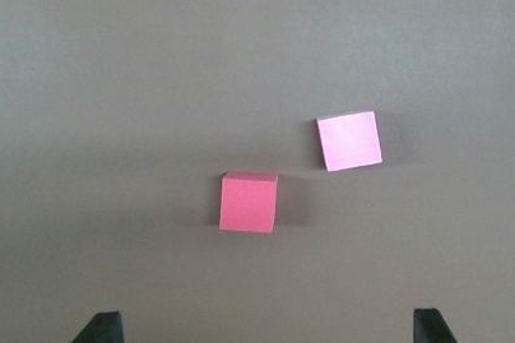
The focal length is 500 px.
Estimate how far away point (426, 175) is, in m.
0.612
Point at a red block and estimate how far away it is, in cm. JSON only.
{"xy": [249, 202], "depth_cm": 55.9}
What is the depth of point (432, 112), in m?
0.606
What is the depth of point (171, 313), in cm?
63.1
